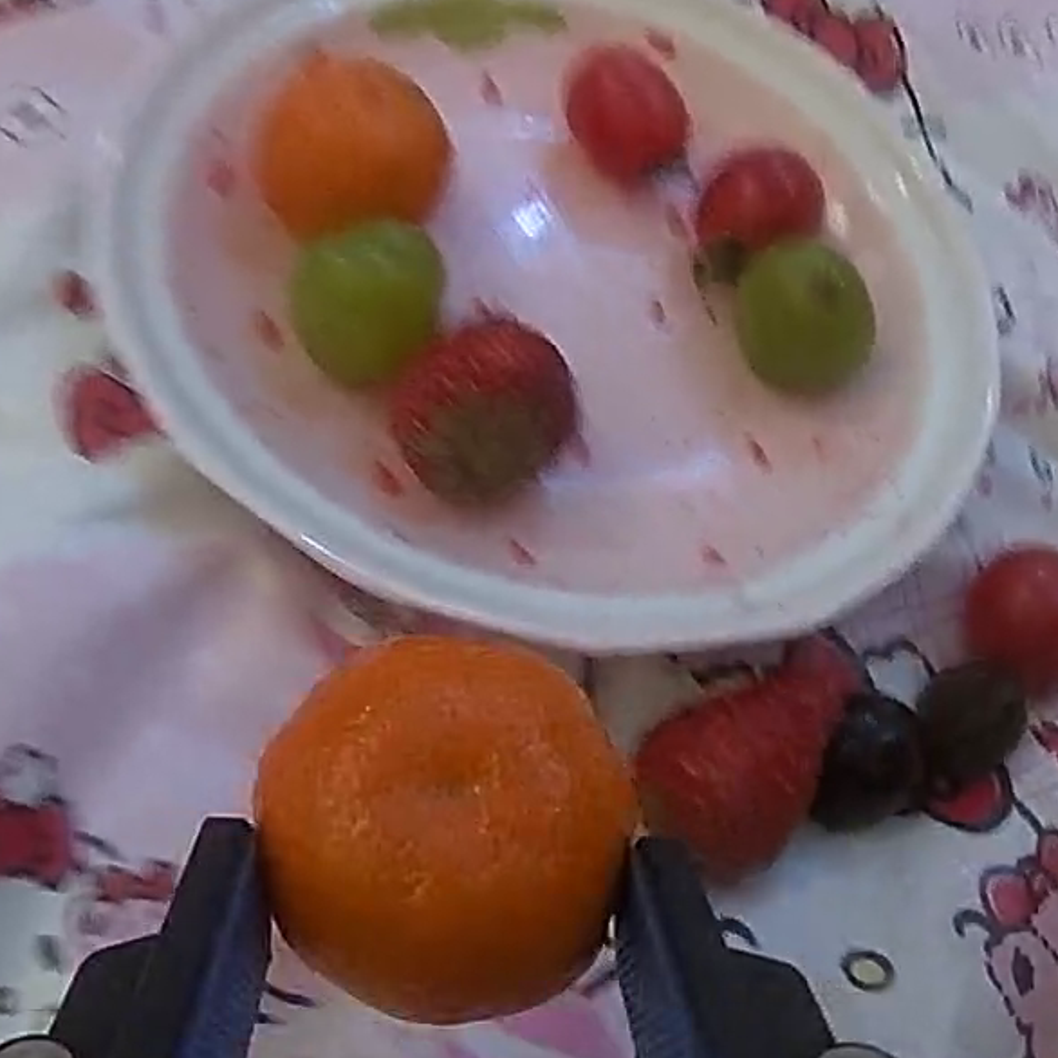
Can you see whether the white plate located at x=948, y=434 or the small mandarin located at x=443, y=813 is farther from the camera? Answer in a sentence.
Between the white plate located at x=948, y=434 and the small mandarin located at x=443, y=813, the more distant from the lens is the white plate.
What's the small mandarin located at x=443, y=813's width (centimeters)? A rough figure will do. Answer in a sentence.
Edge to edge, the small mandarin located at x=443, y=813 spans 4 cm.
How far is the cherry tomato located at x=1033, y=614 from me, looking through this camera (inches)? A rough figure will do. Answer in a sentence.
The range from the camera to the cherry tomato located at x=1033, y=614 is 8 in.
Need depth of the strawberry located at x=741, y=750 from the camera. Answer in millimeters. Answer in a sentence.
In this image, the depth of the strawberry located at x=741, y=750 is roughly 178 mm.
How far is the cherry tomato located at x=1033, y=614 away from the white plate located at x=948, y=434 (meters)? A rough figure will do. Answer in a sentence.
distance from the cherry tomato located at x=1033, y=614 to the white plate located at x=948, y=434 is roughly 0.04 m
